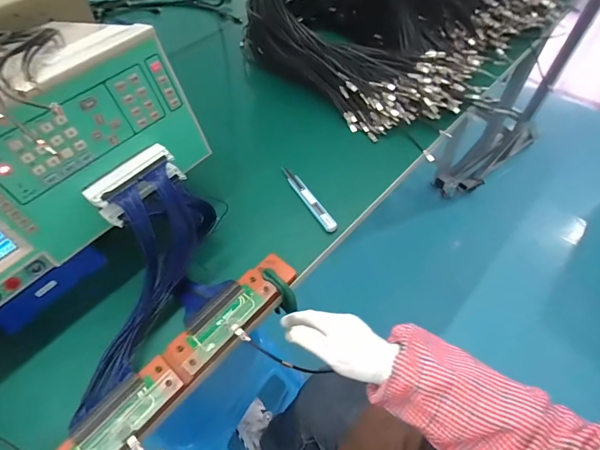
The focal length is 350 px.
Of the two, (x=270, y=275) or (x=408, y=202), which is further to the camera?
(x=408, y=202)

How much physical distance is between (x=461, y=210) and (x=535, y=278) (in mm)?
419

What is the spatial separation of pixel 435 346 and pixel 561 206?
1343 millimetres

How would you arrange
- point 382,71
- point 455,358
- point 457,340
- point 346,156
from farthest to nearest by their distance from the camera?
point 457,340 > point 346,156 > point 382,71 > point 455,358

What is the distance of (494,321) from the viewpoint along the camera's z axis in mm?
1635

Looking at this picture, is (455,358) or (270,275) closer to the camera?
(455,358)

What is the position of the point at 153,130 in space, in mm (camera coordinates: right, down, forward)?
(-179, -115, 431)

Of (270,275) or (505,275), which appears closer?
(270,275)

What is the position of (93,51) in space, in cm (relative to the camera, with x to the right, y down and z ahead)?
(-21.8, -18.3, 37.2)

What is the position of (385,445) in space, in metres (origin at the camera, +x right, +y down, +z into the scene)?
(0.119, 0.310, 0.494)

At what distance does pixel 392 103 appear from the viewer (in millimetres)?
618

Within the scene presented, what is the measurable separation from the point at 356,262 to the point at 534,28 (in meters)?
1.267

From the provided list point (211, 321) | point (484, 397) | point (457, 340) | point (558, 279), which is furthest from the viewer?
point (457, 340)

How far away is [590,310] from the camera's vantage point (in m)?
1.422

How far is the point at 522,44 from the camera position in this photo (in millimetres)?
776

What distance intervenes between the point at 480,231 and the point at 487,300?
1.102ft

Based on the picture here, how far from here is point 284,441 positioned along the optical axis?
67.8 centimetres

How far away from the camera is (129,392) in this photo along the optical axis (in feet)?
1.278

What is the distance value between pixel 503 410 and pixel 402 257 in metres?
1.512

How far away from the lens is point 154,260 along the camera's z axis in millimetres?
412

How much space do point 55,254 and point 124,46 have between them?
242 millimetres

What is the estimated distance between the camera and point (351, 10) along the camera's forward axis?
797 millimetres

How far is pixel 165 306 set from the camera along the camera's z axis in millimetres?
446
